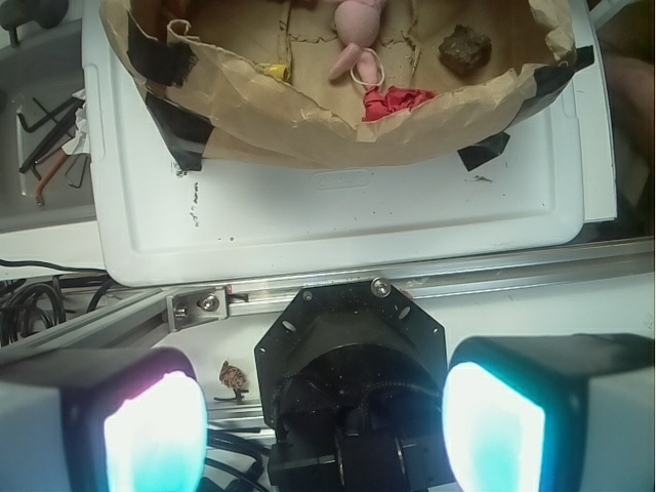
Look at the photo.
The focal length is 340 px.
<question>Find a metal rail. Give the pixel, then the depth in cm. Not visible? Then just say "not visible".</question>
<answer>(277, 294), 28 cm</answer>
